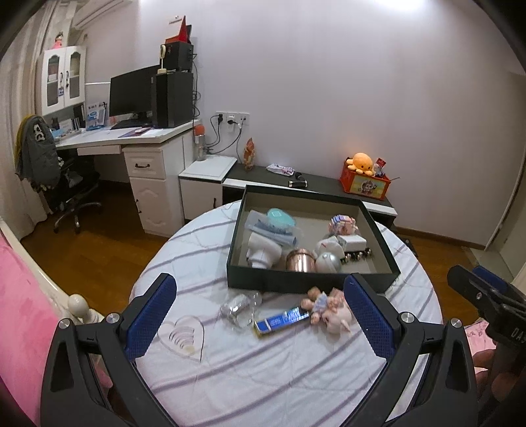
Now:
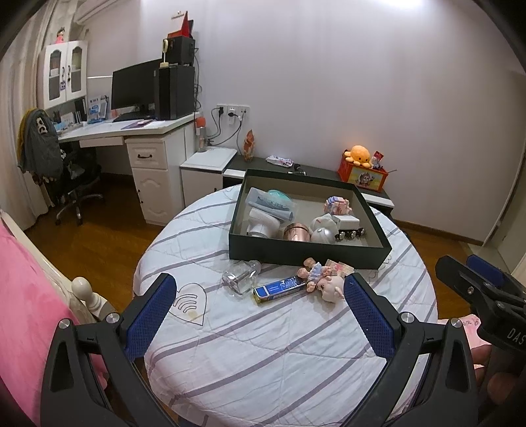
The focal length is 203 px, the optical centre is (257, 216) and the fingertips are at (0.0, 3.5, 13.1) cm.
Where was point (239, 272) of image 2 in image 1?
[238, 304]
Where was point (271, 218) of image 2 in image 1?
[272, 244]
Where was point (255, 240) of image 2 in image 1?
[255, 270]
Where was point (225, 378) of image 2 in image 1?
[224, 414]
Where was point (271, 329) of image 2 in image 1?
[273, 364]
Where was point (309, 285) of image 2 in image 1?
[314, 317]
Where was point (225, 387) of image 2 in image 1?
[225, 422]
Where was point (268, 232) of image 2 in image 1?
[269, 259]
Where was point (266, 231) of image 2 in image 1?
[267, 258]
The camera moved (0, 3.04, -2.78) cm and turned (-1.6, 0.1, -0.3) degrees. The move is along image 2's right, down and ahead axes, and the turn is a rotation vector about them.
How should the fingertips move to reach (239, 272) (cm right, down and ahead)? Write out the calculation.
Match in image 1: (238, 304)
Lens distortion: too large to triangulate
Depth by eye ~ 30.0 cm
Right of the camera ~ -2.8 cm
Down from the camera ~ 8.6 cm
Offset = (right, down, depth) - fingertips = (-2.8, 8.6, 30.0) - (0.0, 3.5, 13.1) = (-2.8, 5.1, 16.9) cm
Would the fingertips close on that exact spot? no
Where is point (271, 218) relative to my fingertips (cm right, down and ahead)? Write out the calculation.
Match in image 1: (272, 244)
Lens distortion: small
Corrected for the turn = (272, 244) rotated by (1.6, -0.1, 0.3) degrees = (271, 238)
Parallax in y = 238 - 218 = 20 px
Pixels from centre = 238 - 216 = 22 px
Depth = (focal length * move down - pixels from centre * move ahead) / parallax = (203 * 3.04 - 22 * (-2.78)) / 20 = (617.12 - (-61.16)) / 20 = 678.28 / 20 = 33.9 cm
Right of the camera = (x - centre x) * depth / focal length = (271 - 257) * 33.9 / 203 = 2.3 cm
Down from the camera = (y - centre y) * depth / focal length = (218 - 216) * 33.9 / 203 = 0.3 cm
Offset = (right, down, depth) - fingertips = (2.3, 0.3, 33.9) - (0.0, 3.5, 13.1) = (2.3, -3.2, 20.8) cm
Would the fingertips close on that exact spot? no
